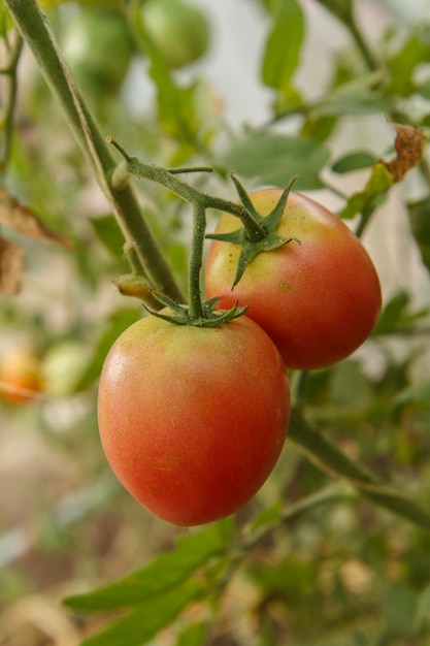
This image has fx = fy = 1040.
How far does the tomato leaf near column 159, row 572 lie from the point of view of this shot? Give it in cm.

36.5 centimeters

